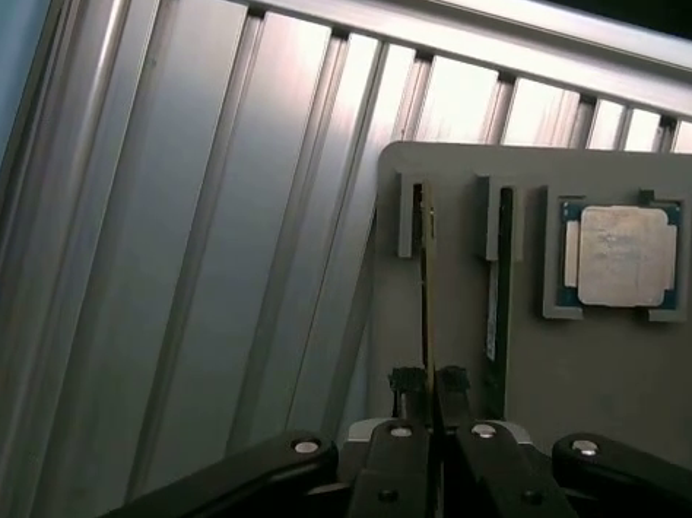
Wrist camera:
Q: Is the square silver processor's width under 0.08m? True or false?
A: true
